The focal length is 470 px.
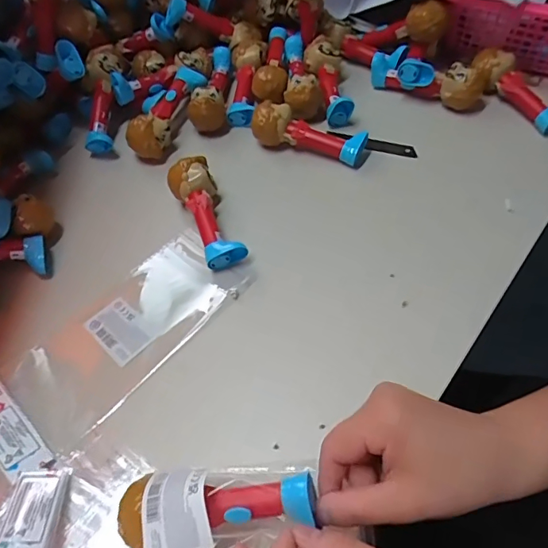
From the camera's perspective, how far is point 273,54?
56.5 cm

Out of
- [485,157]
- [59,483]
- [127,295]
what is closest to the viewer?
[59,483]

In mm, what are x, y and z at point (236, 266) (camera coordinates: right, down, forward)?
(-35, -7, 430)

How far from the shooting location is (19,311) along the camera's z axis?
421mm

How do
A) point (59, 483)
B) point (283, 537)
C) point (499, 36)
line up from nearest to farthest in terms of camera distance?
point (283, 537)
point (59, 483)
point (499, 36)

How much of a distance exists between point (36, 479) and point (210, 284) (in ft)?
0.65

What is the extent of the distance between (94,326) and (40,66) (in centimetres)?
32.0

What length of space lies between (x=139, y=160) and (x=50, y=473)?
33.2cm

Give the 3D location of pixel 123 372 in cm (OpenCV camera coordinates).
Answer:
(-12.2, 8.0, 37.9)

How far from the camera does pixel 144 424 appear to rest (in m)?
0.36

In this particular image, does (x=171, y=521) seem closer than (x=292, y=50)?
Yes

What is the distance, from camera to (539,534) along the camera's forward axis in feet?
1.18

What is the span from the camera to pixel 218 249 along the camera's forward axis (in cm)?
42.0

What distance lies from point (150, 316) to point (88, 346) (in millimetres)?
56

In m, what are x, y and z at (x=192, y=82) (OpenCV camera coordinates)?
(-0.095, -0.223, 0.543)

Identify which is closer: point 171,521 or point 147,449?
point 171,521

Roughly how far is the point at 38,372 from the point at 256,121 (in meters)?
0.32

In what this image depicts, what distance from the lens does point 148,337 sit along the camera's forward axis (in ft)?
1.30

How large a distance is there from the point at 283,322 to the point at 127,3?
44.8 cm

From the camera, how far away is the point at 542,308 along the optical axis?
1529 millimetres

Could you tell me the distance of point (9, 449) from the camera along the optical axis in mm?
334

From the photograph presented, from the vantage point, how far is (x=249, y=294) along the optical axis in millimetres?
416

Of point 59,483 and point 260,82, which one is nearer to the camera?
point 59,483
